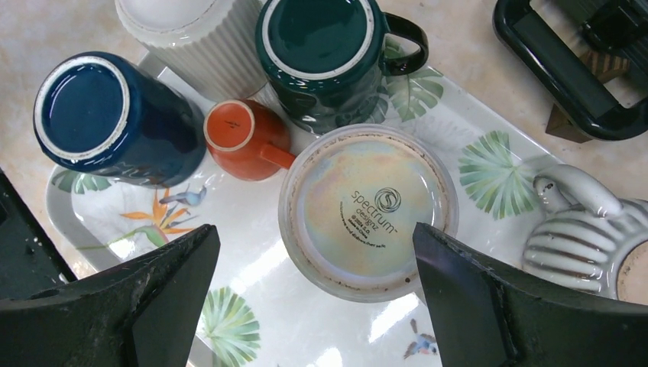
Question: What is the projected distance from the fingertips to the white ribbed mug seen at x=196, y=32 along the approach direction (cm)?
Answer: Around 12.1cm

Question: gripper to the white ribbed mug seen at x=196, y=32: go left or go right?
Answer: Left

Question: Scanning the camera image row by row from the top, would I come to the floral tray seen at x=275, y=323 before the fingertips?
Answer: No

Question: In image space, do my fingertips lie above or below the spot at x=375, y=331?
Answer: Above

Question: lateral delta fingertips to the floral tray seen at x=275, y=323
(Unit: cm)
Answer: Left by 3.6cm

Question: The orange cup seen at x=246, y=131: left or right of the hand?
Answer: Left

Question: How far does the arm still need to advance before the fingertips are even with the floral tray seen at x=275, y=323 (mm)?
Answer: Around 8mm

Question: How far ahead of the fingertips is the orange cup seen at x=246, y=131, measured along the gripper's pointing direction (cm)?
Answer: Around 9.8cm

